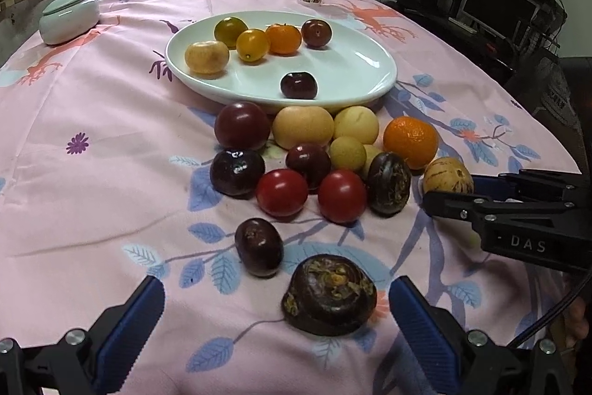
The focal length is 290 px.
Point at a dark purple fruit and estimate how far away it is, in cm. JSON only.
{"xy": [238, 171], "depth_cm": 17.8}
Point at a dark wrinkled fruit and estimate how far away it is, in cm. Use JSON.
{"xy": [331, 297], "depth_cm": 12.9}
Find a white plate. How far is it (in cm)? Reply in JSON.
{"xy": [354, 70], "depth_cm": 31.1}
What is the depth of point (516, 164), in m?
0.232
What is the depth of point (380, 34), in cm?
40.7
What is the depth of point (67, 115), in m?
0.239
